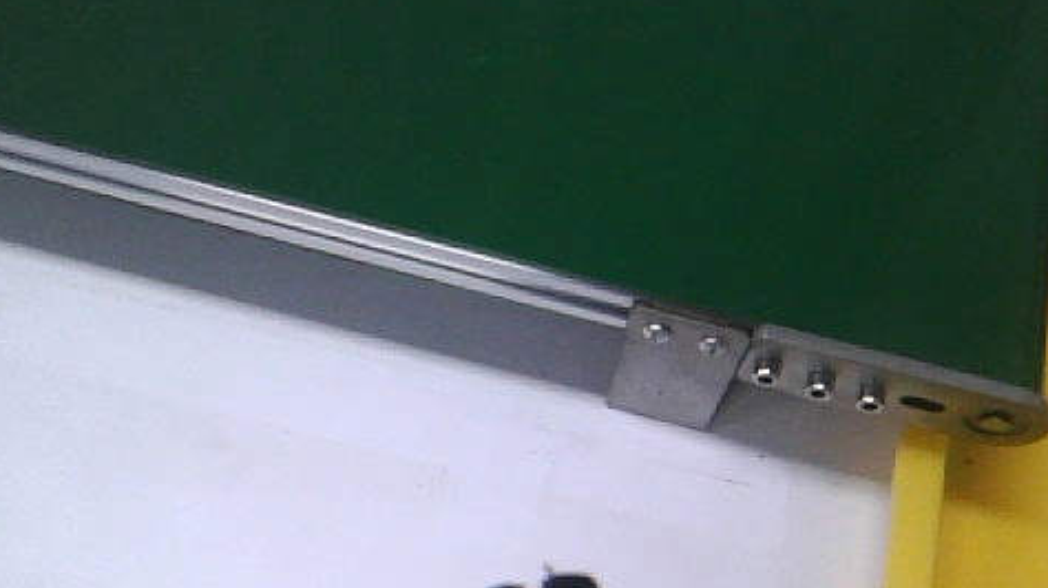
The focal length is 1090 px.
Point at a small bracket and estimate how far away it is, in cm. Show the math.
Location: (682, 357)
Opposite edges: (623, 352), (730, 380)
Size in the image = √((730 − 623)² + (380 − 352)²) = 111 px
Actual size ≈ 3.2 cm
Distance from the camera = focal length × actual size / size in the image = 1090 × 3.2 / 111 = 31.4 cm
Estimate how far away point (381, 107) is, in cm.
31.6
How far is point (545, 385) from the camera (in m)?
0.358
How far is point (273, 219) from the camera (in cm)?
30.7
